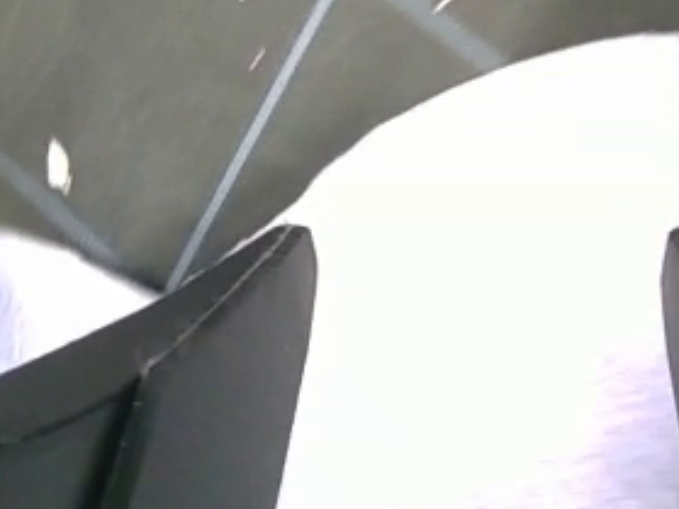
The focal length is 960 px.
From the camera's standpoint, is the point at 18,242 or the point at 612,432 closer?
the point at 612,432

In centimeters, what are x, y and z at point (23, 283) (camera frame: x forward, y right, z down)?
(27.6, -8.3, 0.7)

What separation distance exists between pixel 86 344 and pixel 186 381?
0.011 m

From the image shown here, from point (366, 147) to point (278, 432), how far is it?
97mm

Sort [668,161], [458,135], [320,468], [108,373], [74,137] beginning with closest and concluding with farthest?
1. [108,373]
2. [668,161]
3. [458,135]
4. [320,468]
5. [74,137]

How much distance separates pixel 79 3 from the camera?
0.252 metres

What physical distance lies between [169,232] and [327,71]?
2.59 inches

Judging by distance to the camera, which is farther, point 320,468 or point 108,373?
point 320,468

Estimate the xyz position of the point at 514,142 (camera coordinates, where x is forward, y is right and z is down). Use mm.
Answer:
(196, 37, -23)

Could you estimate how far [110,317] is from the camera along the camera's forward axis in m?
0.265

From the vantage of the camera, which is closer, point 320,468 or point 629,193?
point 629,193

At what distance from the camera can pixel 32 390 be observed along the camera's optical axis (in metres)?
0.086

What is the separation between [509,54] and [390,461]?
0.097 m

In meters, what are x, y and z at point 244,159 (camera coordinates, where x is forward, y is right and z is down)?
(0.239, -0.022, -0.024)

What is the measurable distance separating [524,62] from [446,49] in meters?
0.019

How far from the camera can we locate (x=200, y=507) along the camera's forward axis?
0.103 m

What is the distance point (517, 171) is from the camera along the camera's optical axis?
0.198 m

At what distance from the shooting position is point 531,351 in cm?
20.5

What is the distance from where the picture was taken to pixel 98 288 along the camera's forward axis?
0.266 meters

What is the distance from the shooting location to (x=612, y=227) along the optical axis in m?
0.190

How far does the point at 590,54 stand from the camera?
0.184 m

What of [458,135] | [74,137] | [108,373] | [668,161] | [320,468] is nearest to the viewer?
[108,373]

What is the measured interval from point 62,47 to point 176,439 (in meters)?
0.188
